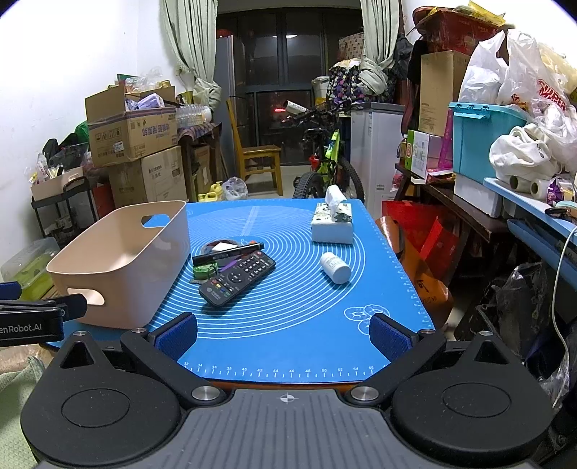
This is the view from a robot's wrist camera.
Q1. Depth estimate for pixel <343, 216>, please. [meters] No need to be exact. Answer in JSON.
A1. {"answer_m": 0.60}

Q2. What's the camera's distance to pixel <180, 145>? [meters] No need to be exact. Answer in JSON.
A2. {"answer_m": 1.44}

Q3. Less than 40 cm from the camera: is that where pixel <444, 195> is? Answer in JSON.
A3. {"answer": false}

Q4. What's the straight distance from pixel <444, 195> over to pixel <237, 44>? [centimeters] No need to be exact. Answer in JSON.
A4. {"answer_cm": 275}

